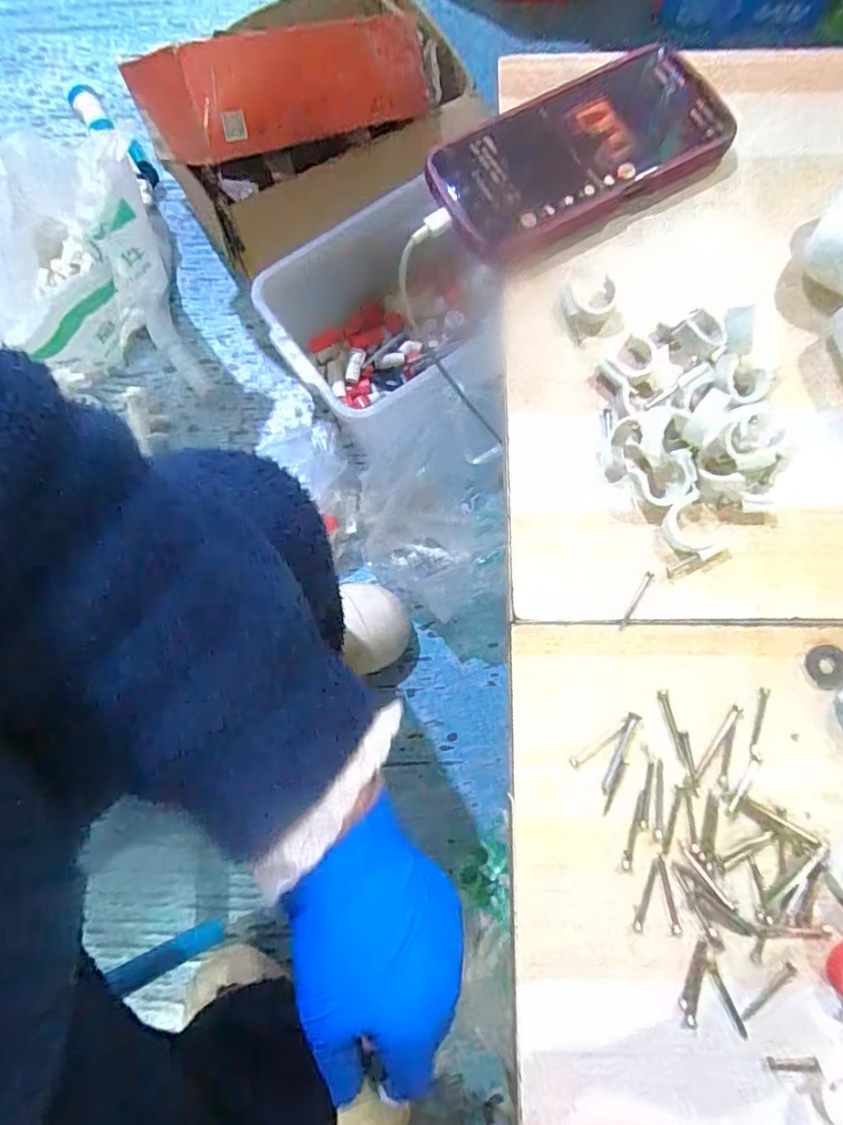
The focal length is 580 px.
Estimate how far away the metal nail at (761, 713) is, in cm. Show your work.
Edge pixels: (765, 688), (753, 746)
Physical span across the line of sight ~ 2.8 cm
Span in the image = sqrt((765 - 753)**2 + (746 - 688)**2) = 59 px
Distance = focal length * physical span / span in the image = 580 * 2.8 / 59 = 27.5 cm
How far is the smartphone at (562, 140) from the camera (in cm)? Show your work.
Edge pixels: (450, 220), (717, 93)
Physical span across the line of sight ~ 16.5 cm
Span in the image = sqrt((717 - 450)**2 + (220 - 93)**2) = 296 px
Distance = focal length * physical span / span in the image = 580 * 16.5 / 296 = 32.3 cm
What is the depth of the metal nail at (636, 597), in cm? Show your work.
Edge pixels: (652, 572), (623, 627)
Physical span across the line of sight ~ 3.0 cm
Span in the image = sqrt((652 - 623)**2 + (627 - 572)**2) = 62 px
Distance = focal length * physical span / span in the image = 580 * 3.0 / 62 = 28.1 cm
